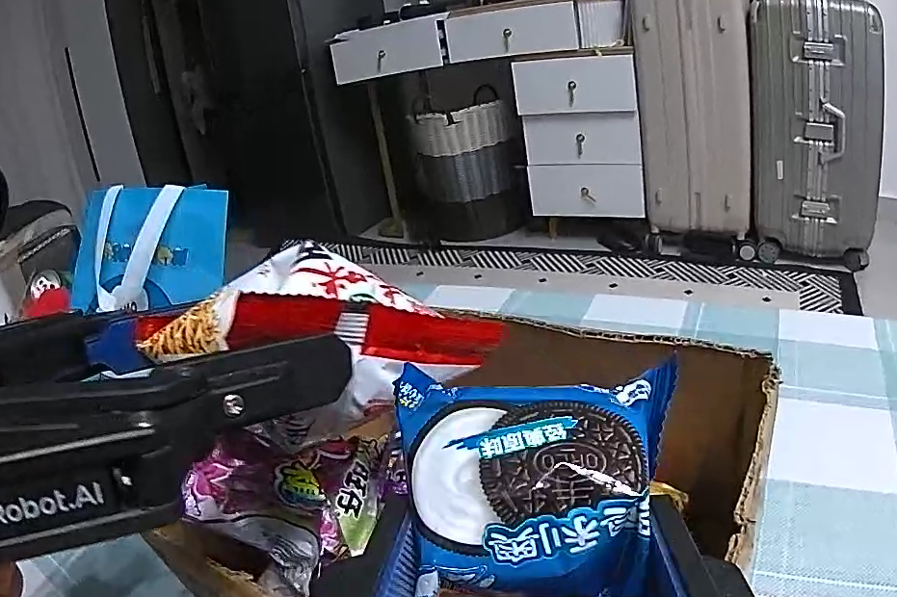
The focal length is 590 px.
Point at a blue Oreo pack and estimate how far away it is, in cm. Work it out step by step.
Position in the image: (531, 483)
Edge pixels: (411, 502), (648, 497)
Apparent size = √((648 - 411)² + (502 - 497)²) = 237 px
Real size ≈ 4.3 cm
Depth = focal length × real size / apparent size = 590 × 4.3 / 237 = 10.7 cm
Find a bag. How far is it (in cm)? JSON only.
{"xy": [151, 249], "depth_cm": 50.9}
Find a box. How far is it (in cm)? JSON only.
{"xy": [719, 428], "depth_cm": 22.0}
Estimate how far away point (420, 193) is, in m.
1.913
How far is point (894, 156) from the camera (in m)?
1.633
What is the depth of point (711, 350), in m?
0.205
